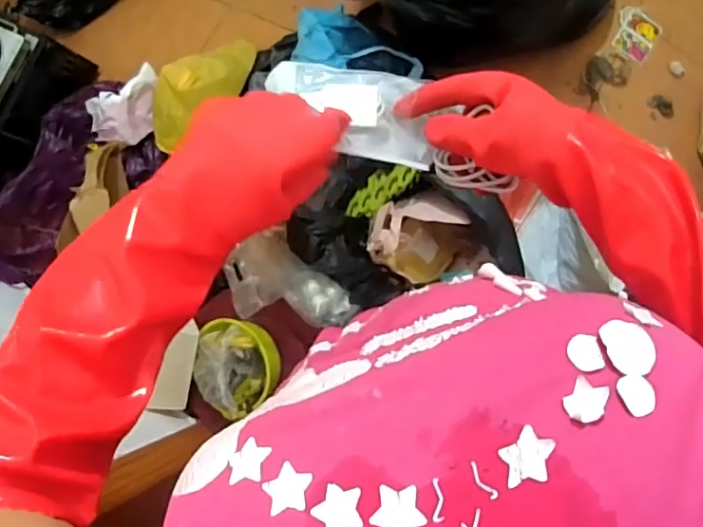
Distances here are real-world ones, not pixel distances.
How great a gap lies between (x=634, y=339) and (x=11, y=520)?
1.064ft

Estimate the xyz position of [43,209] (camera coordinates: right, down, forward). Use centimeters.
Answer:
(-95.4, -18.6, 165.0)

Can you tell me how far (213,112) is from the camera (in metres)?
0.380

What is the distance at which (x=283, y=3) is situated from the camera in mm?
1541

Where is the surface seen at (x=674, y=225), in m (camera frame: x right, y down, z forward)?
(0.221, -0.030, 0.356)

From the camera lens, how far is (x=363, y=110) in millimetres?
437

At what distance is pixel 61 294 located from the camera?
33.8 cm

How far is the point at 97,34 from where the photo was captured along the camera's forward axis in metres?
1.662

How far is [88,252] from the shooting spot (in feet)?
1.135

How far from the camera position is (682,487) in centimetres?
17.5

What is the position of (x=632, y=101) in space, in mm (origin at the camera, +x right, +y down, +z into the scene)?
(719, -417, 1326)

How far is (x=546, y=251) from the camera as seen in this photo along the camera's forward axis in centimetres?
134.1

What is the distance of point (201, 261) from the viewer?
0.365 metres
